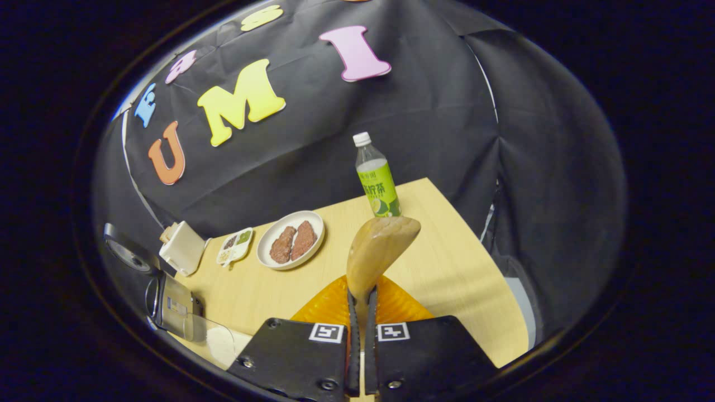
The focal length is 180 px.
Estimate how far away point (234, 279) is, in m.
0.368
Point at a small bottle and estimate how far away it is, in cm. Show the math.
Location: (371, 165)
Edge pixels: (360, 180), (390, 171)
Size in the image = √((390 - 360)² + (180 - 171)²) = 31 px
True size ≈ 5.9 cm
Depth = focal length · true size / size in the image = 180 · 5.9 / 31 = 34.3 cm
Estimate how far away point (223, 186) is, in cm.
58.7
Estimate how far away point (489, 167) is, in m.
0.592
